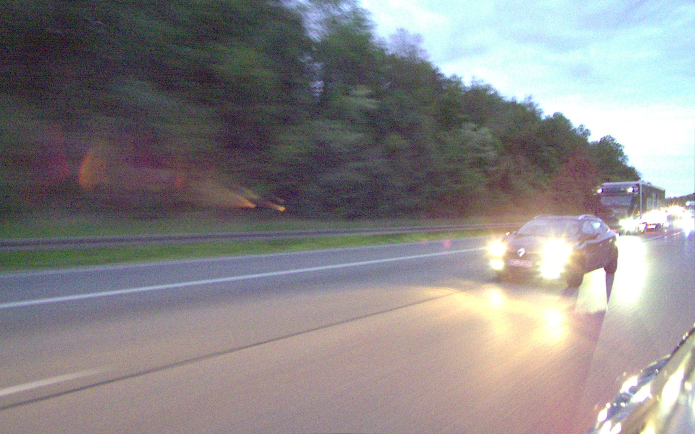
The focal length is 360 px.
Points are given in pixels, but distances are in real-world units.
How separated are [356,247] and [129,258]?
8609mm

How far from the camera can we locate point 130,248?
11238mm

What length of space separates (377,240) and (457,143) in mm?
29080

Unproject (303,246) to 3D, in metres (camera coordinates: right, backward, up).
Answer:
(-1.62, -14.92, -1.36)

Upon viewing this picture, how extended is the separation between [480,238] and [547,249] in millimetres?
13963

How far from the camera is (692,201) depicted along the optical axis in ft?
260

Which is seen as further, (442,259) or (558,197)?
(558,197)

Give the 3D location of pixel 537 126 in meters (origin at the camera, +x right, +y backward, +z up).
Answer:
(36.86, -68.15, 15.83)

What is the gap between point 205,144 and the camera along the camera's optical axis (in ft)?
84.1

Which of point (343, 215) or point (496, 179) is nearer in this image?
point (343, 215)

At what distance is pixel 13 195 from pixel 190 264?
1187 centimetres

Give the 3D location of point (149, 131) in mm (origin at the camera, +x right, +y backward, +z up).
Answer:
(-11199, -20836, 4519)

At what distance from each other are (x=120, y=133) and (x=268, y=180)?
30.8ft

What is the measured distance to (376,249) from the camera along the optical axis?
1485cm

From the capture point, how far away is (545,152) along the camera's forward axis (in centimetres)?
6863

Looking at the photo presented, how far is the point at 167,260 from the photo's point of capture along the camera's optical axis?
446 inches

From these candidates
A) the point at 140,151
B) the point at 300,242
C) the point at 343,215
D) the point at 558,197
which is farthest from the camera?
the point at 558,197

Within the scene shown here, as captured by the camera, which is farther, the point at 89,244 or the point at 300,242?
the point at 300,242

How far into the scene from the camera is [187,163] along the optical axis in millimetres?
23125

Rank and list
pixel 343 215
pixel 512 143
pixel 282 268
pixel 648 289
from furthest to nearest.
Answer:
pixel 512 143 > pixel 343 215 > pixel 282 268 > pixel 648 289

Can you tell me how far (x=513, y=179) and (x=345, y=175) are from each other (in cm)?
3508

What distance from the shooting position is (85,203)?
1921 centimetres

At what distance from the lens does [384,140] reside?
32393mm
